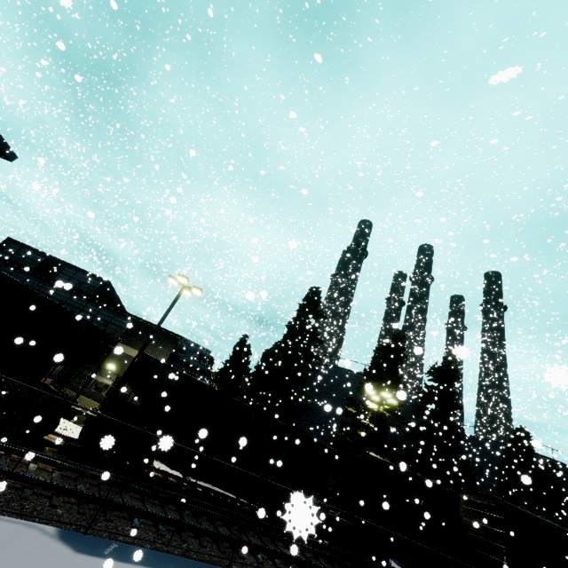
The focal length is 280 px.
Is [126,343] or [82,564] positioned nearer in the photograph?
[82,564]

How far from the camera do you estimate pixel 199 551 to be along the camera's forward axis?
752cm

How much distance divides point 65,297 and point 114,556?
2113 centimetres

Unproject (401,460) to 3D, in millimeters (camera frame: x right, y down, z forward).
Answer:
(10539, 15789, 25453)

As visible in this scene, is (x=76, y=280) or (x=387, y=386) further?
(x=76, y=280)

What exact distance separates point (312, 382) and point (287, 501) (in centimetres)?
1783

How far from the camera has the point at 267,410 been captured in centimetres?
2550

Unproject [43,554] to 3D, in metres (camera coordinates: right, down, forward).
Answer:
(-4.64, 5.20, 5.46)

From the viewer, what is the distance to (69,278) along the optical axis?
26.2 metres

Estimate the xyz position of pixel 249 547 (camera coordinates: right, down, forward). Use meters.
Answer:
(-1.10, 8.48, 9.16)

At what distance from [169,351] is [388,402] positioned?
706 inches

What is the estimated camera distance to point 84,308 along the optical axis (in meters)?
22.1

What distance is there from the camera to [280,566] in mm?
9125

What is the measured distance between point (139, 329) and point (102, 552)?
55.4 ft

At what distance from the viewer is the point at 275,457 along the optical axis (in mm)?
14289

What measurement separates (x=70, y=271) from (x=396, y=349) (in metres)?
31.0

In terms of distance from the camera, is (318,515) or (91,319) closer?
(318,515)

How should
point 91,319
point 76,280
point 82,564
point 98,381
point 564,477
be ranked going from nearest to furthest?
point 82,564, point 98,381, point 91,319, point 76,280, point 564,477

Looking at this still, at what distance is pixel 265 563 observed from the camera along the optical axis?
9031 mm

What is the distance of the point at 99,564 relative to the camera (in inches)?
239

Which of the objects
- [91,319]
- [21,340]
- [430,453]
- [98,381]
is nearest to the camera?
[21,340]

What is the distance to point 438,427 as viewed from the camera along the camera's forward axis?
2523cm

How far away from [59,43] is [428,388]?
3113 cm
